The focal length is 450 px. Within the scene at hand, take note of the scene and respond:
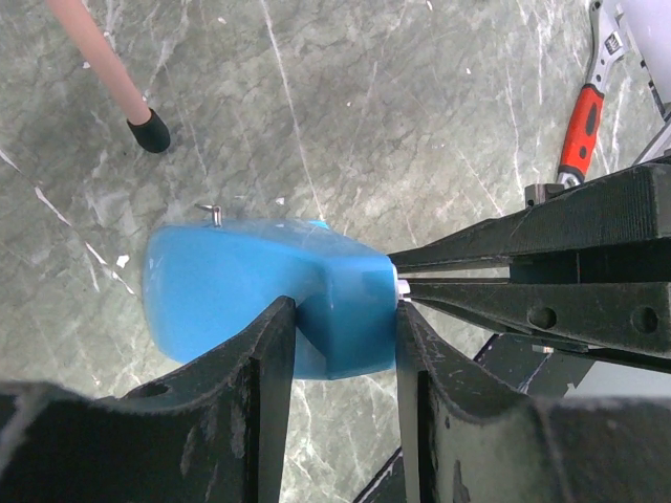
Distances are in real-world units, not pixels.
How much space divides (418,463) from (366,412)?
29.6 centimetres

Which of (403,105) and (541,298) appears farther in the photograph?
(403,105)

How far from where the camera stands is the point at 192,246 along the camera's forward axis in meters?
0.210

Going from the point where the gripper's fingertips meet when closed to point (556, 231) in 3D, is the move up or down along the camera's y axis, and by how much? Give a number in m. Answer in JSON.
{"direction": "up", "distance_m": 0.025}

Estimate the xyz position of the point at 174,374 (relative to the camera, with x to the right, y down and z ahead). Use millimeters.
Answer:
(-30, 23, 87)

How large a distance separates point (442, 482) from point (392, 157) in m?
0.336

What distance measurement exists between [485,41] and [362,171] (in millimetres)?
192

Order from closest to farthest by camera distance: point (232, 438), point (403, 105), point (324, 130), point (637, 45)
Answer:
point (232, 438), point (324, 130), point (403, 105), point (637, 45)

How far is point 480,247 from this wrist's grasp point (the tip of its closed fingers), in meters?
0.058

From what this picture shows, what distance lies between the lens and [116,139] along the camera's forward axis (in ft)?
0.965

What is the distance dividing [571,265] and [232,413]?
0.144 m

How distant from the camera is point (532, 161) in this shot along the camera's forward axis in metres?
0.450

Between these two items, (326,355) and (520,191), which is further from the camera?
(520,191)

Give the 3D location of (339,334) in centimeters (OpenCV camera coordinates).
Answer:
(0.1, 2.6, 13.9)

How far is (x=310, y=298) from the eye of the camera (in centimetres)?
14.4

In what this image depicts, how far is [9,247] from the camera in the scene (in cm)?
27.1

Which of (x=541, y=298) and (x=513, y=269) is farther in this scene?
(x=513, y=269)

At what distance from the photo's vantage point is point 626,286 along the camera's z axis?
0.130 metres

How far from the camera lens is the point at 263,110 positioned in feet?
1.094

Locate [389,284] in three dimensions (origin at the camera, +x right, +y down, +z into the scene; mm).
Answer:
(18, 11, 145)

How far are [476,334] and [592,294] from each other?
291mm

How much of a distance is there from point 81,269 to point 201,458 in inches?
10.32

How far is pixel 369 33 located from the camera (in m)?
0.371

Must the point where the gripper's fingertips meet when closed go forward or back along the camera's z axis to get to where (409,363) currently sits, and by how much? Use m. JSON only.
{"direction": "back", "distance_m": 0.047}

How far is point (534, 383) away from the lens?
1.455 feet

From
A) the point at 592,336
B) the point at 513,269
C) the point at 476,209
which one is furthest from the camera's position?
the point at 476,209

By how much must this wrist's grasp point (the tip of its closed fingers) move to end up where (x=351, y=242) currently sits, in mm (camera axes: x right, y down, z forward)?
(2, -22, 18)
